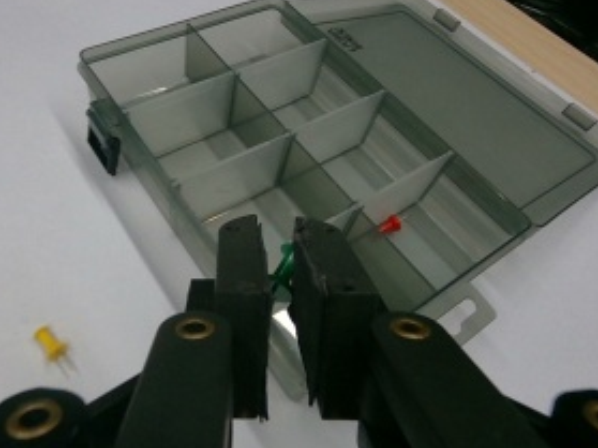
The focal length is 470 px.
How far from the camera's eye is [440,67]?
0.340m

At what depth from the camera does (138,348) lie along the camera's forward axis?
0.628 feet

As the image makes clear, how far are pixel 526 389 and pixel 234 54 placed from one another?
0.785 ft

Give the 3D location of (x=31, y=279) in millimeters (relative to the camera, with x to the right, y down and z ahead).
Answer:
(-121, 25, 196)

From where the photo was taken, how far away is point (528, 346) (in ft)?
0.770

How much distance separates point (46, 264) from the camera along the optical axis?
201 mm

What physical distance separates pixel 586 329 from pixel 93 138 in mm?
266

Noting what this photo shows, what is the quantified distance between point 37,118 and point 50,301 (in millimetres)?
114

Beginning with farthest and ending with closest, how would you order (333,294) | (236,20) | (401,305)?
(236,20) > (401,305) > (333,294)

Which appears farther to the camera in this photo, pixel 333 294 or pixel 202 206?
pixel 202 206

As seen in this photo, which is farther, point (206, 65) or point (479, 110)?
point (479, 110)

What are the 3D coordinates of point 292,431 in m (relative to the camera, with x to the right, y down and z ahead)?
(-0.003, 0.084, 0.188)

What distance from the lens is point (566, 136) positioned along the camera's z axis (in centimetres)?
32.2

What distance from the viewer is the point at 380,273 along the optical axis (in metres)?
0.203

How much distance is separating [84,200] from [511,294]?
22.0 cm

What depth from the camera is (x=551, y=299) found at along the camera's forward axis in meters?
0.253

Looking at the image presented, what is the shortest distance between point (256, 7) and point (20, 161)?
0.535 feet

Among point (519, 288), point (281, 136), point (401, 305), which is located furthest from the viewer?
point (519, 288)

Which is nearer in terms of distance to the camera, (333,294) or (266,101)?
(333,294)

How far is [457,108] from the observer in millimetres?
319

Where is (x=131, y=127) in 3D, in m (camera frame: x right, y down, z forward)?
(-0.076, -0.044, 0.203)

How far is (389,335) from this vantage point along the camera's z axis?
68 millimetres
